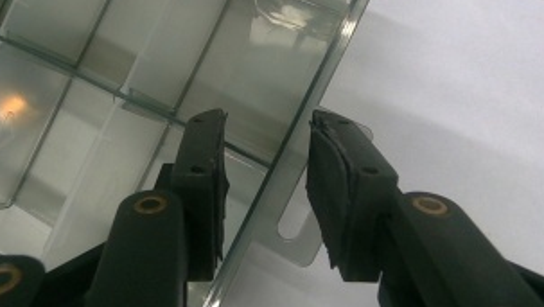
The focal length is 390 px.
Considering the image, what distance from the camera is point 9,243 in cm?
15.4

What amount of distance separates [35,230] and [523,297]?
0.536 ft

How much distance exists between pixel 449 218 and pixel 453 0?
0.104 m

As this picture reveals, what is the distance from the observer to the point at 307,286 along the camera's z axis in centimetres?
14.2

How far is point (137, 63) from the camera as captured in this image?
108 millimetres

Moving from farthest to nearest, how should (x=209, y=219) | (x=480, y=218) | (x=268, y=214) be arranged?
(x=480, y=218)
(x=268, y=214)
(x=209, y=219)

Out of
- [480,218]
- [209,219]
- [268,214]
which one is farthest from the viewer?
[480,218]

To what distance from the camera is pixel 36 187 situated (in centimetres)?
15.3

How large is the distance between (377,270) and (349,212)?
0.012m

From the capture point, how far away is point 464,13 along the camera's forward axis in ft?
0.466

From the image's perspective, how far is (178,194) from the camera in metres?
0.073

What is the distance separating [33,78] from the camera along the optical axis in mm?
134

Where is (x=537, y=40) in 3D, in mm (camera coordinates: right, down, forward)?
(90, -39, 139)

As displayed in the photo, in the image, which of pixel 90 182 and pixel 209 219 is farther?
pixel 90 182

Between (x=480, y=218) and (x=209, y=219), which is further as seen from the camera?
(x=480, y=218)

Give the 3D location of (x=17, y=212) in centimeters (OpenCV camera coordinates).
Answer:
(-10.6, 2.5, 15.4)

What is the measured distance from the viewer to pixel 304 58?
0.145 metres

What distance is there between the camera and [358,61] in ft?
0.475

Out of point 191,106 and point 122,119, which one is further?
point 191,106

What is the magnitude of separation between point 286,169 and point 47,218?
115mm

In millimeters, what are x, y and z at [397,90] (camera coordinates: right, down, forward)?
(44, -23, 143)

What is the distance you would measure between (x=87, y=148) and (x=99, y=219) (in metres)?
0.038

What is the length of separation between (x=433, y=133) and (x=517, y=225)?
0.039 metres
